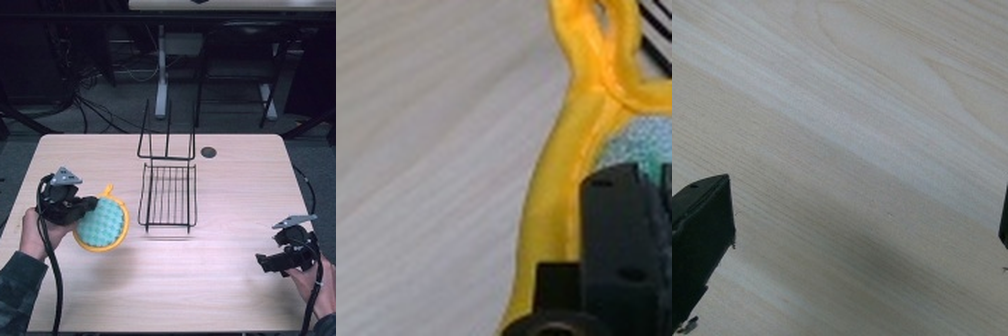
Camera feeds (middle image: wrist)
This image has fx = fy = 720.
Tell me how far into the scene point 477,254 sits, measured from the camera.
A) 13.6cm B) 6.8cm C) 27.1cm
C
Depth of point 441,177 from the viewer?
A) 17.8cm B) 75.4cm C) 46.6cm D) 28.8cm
D
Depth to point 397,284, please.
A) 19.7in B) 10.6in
B
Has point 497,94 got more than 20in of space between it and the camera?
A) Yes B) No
B
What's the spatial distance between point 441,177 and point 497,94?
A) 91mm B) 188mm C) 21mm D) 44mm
D
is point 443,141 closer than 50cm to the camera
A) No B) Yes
B
